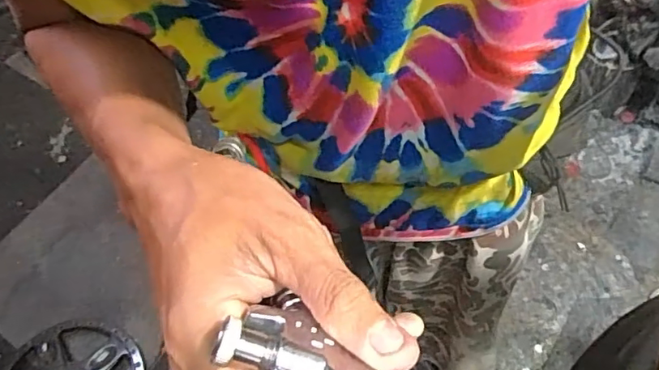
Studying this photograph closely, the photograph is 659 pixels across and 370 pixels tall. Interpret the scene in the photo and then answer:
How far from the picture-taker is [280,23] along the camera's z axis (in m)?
0.337

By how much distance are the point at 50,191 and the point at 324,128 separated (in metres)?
1.396

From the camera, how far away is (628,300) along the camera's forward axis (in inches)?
48.69

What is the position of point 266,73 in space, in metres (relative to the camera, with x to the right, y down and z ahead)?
(-0.045, -0.080, 0.384)

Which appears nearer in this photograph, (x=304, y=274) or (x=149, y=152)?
(x=304, y=274)

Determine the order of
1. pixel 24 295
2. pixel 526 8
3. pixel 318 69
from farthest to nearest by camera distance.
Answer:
pixel 24 295 > pixel 318 69 > pixel 526 8

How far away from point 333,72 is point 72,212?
55.17 inches

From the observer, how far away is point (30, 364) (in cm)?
128.5

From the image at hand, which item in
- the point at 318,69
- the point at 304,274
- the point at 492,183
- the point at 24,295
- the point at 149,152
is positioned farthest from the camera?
the point at 24,295

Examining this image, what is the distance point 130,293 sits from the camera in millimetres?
1396

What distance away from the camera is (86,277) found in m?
1.430

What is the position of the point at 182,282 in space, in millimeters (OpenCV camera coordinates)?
(-51, 34, 189)

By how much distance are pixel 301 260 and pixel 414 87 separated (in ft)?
0.626

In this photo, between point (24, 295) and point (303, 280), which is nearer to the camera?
point (303, 280)

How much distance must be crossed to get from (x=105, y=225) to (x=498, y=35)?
144.9cm

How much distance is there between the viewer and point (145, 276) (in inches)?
56.63

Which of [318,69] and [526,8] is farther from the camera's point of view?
[318,69]

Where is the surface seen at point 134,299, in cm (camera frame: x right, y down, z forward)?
(-49.7, 29.2, 138.1)

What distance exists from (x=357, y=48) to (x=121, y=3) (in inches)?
5.81

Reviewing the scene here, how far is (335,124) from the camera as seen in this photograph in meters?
0.375

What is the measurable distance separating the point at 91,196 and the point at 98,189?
27 mm

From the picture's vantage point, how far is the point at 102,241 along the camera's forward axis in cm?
149.0

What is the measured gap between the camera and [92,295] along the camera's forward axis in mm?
1380
